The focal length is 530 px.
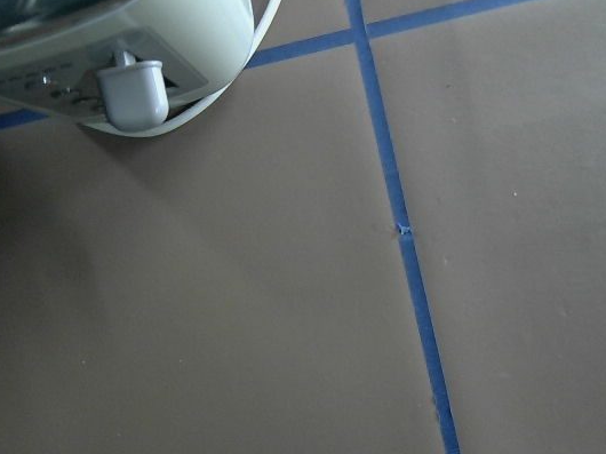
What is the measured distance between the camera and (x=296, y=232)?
1.180ft

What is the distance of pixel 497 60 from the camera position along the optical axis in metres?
0.347

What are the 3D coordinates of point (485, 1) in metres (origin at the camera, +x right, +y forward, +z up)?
(0.119, 0.345, 0.146)

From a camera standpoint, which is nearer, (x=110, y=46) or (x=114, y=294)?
(x=110, y=46)

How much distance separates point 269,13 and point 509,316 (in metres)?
0.256

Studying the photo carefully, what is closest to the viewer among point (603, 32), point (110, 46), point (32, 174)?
point (110, 46)

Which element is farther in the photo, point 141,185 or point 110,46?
point 141,185

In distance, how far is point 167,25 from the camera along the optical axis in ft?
0.723

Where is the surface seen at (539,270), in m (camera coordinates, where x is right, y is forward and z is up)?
(0.158, 0.351, -0.029)

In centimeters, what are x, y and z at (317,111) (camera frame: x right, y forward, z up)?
(1.0, 35.5, 7.7)

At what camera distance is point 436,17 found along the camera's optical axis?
0.348 meters

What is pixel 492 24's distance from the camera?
34.6 cm

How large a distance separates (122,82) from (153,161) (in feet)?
0.468

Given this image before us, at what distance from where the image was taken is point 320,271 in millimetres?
360

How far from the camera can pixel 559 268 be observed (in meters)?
0.350

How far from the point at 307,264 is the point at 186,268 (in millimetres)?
82

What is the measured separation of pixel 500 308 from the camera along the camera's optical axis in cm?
35.4

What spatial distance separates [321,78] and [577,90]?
168 millimetres

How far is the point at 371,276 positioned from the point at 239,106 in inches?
5.66

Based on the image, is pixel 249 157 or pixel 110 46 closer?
pixel 110 46

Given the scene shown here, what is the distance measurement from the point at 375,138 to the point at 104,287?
0.211 meters

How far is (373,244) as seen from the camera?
14.06 inches

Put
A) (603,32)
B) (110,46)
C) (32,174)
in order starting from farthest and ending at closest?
(32,174) → (603,32) → (110,46)
